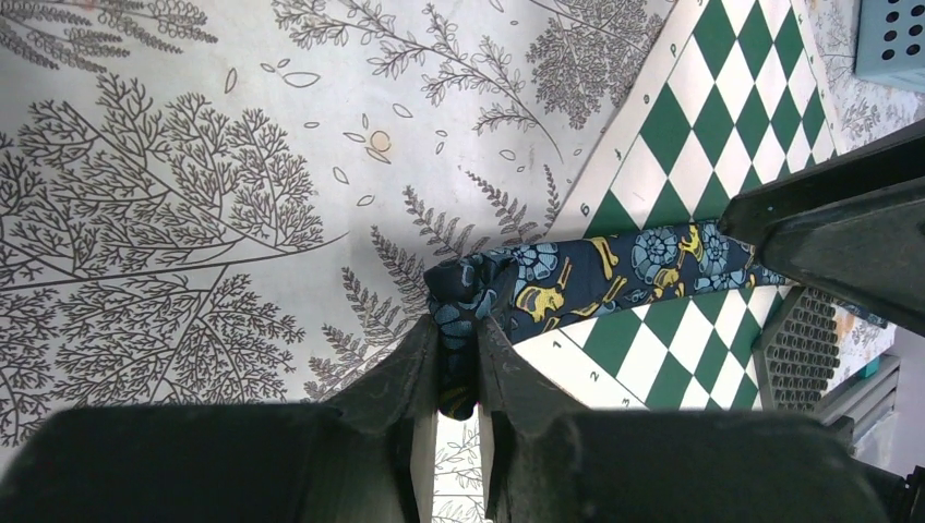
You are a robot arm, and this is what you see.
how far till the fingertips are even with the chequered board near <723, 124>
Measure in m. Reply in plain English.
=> The chequered board near <723, 124>: 0.178 metres.
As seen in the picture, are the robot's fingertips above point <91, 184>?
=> No.
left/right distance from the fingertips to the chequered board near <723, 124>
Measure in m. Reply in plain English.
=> 0.167 metres right, roughly.
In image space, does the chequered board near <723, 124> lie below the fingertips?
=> No.
